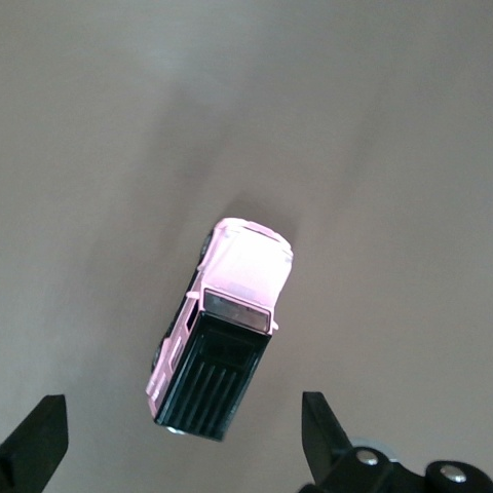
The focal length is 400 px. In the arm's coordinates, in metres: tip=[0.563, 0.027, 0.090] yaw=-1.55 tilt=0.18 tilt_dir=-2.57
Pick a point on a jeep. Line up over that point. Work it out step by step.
Jeep: pixel (224, 328)
Where the gripper would land: (182, 335)
Error right in the image ≈ 0.023 m
Error up in the image ≈ 0.006 m
Image right, in the arm's axes = (cos(yaw), sin(yaw)) = (cos(-1.55), sin(-1.55)) = (0.021, -1.000)
Image up, in the arm's axes = (-sin(yaw), cos(yaw)) = (1.000, 0.021)
Move = error right × image right + error up × image up = 0.023 × (0.021, -1.000) + 0.006 × (1.000, 0.021) = (0.006, -0.023) m
Target = tip + move = (0.563, 0.027) + (0.006, -0.023) = (0.569, 0.004) m
Distance to move = √(0.006² + (-0.023)²) = 0.024 m
Lined up before the move (within 0.02 m)? 0.024 ≥ 0.02, so no
